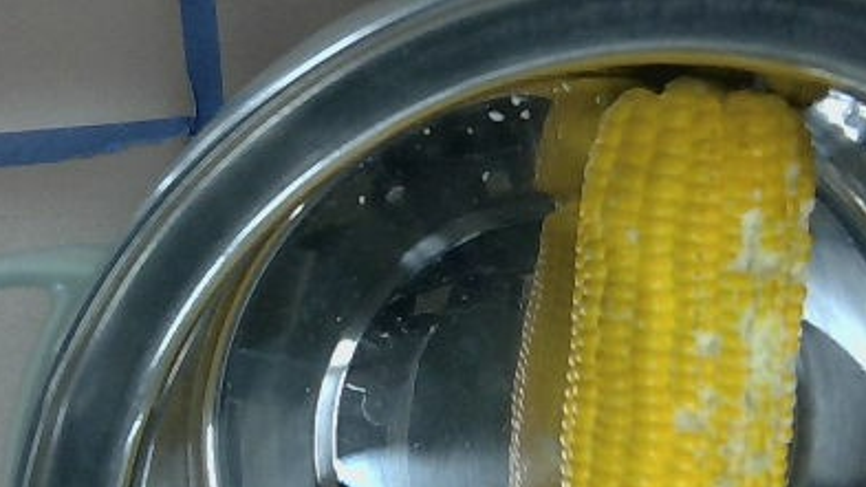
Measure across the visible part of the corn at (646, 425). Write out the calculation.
Real span ≈ 4.8 cm
Endpoints: (562, 419), (791, 436)
Span in the image = √((791 − 562)² + (436 − 419)²) = 230 px
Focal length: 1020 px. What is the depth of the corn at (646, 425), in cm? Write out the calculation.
Depth = focal length × real span / span in the image = 1020 × 4.8 / 230 = 21.3 cm
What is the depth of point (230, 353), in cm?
24.9
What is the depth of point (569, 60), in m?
0.172
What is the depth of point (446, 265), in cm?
27.4
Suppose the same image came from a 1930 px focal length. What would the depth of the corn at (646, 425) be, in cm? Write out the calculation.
Depth = focal length × real span / span in the image = 1930 × 4.8 / 230 = 40.3 cm
